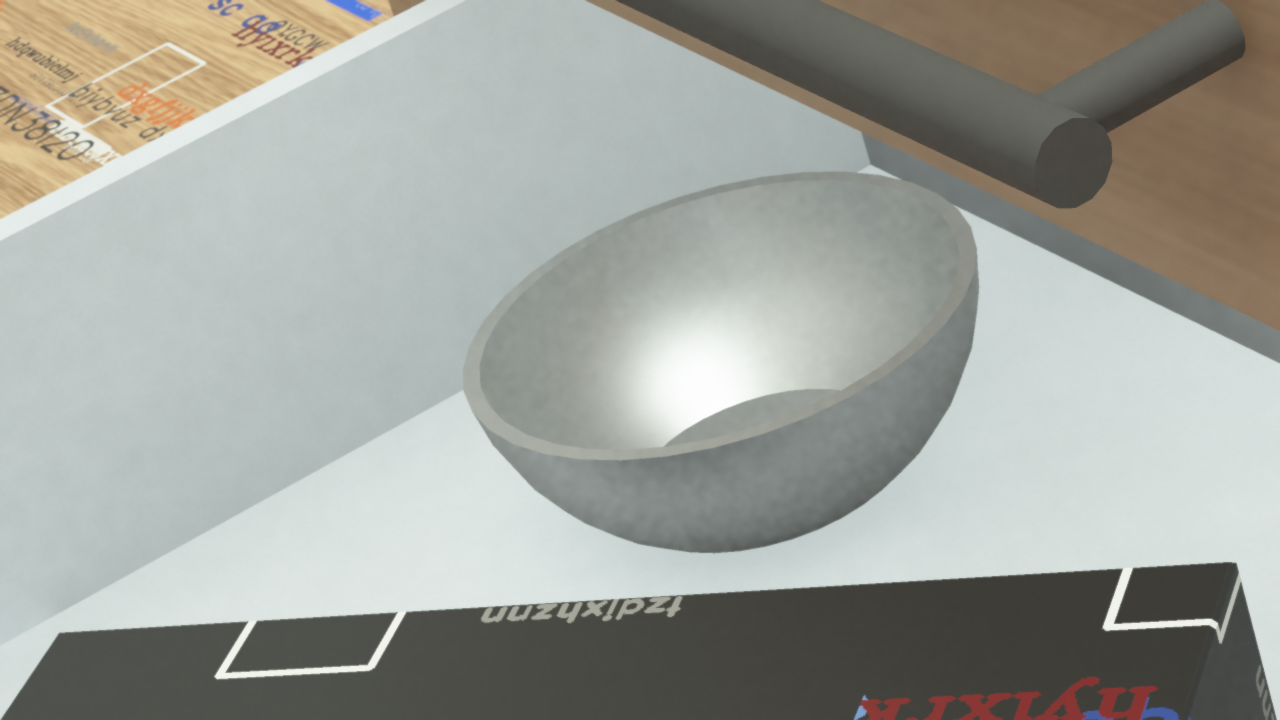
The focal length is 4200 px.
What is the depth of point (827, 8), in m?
0.524
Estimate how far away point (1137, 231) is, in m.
0.544
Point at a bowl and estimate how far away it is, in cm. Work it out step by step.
Location: (731, 357)
Edges: (489, 438), (977, 299)
Span in pixels = √((977 - 489)² + (438 - 299)²) = 507 px
Real span ≈ 8.4 cm
Depth = focal length · real span / span in pixels = 4200 · 8.4 / 507 = 69.6 cm
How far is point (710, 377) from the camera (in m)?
0.750
